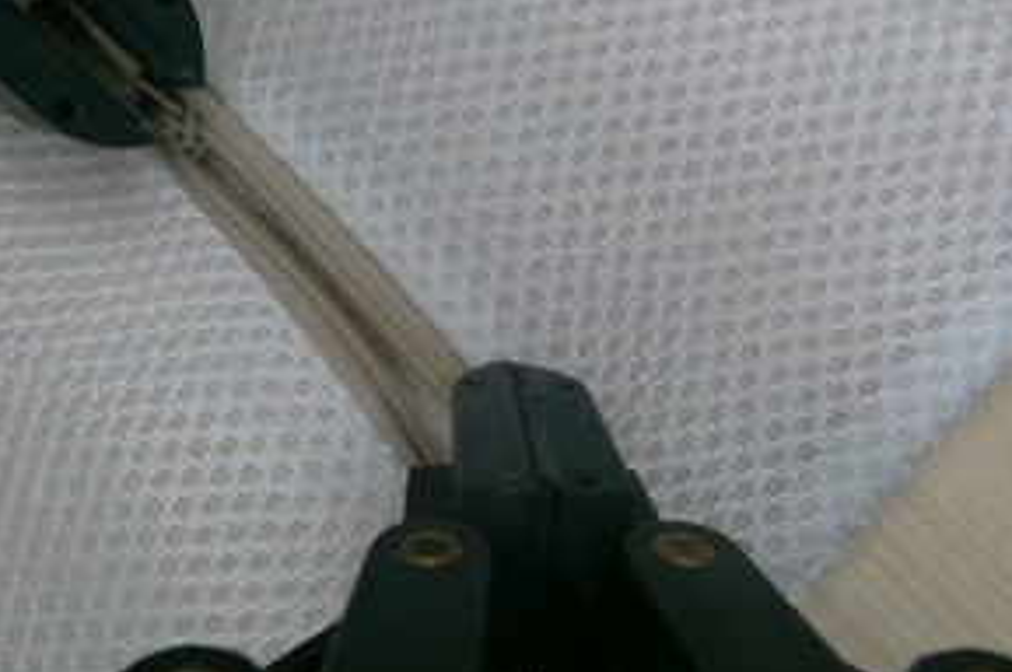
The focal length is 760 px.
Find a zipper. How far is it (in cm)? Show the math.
Position in the image: (393, 362)
Opposite edges: (271, 291), (345, 231)
Apparent size = √((345 - 271)² + (291 - 231)²) = 95 px
Physical size ≈ 1.5 cm
Distance from the camera = focal length · physical size / apparent size = 760 · 1.5 / 95 = 12.0 cm
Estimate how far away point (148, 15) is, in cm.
11.7
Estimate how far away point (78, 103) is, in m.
0.112
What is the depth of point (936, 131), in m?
0.116
